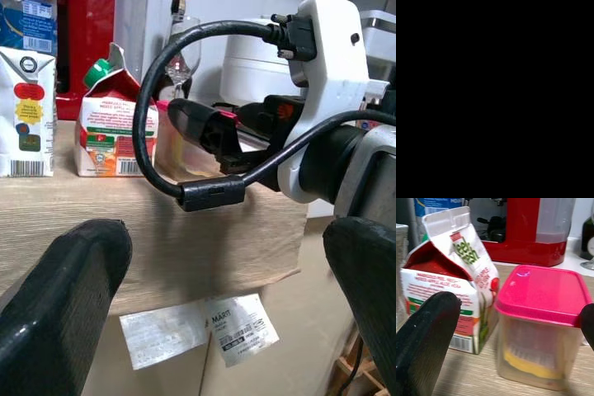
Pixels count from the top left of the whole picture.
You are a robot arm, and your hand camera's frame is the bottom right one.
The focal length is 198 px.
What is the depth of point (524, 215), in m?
0.38
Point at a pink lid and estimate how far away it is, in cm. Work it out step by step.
Pixel: (543, 292)
Edge pixels: (502, 287), (591, 302)
Size in pixels = sqrt((591 - 502)^2 + (302 - 287)^2) = 90 px
Physical size: about 5.9 cm
Depth = focal length * physical size / size in pixels = 198 * 5.9 / 90 = 13.0 cm
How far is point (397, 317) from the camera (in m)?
0.19
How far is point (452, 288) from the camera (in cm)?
14.1
